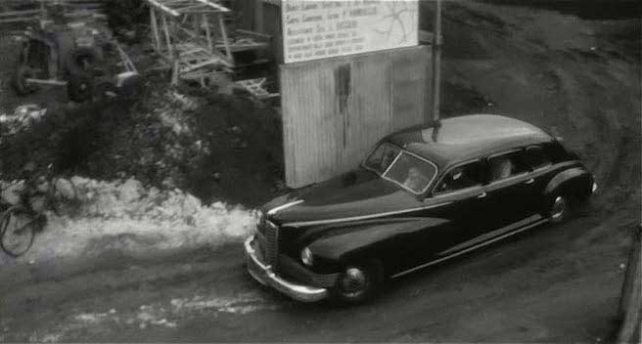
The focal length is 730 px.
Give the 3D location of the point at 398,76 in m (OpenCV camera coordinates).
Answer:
(1.22, -1.49, 11.44)

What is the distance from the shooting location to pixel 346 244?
8055 mm

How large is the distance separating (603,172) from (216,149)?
20.2 ft

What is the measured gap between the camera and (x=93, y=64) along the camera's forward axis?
12680 mm

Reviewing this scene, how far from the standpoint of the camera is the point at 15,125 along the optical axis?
1114 centimetres

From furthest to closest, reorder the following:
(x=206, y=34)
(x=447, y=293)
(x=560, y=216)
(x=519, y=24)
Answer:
(x=519, y=24) → (x=206, y=34) → (x=560, y=216) → (x=447, y=293)

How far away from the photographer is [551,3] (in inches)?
832

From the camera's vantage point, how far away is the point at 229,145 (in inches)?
439

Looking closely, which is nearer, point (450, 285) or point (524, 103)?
point (450, 285)

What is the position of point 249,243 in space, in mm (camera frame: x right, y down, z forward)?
(-881, 881, 8961)

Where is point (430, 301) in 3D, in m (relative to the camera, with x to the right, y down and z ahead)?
(1.25, 1.49, 8.38)

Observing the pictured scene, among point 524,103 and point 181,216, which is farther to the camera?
point 524,103

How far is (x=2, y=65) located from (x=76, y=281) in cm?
686

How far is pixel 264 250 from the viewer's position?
28.1ft

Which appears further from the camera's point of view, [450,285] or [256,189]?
[256,189]

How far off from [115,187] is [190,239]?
4.95ft

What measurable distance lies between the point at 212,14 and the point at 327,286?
6832 mm

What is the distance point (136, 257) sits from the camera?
936 centimetres

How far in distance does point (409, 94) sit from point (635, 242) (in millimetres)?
4942

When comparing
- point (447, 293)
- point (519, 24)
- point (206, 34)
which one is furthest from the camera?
point (519, 24)

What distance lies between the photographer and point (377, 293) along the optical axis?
8.55 metres

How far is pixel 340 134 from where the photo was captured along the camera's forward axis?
436 inches

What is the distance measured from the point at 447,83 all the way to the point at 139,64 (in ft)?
19.9
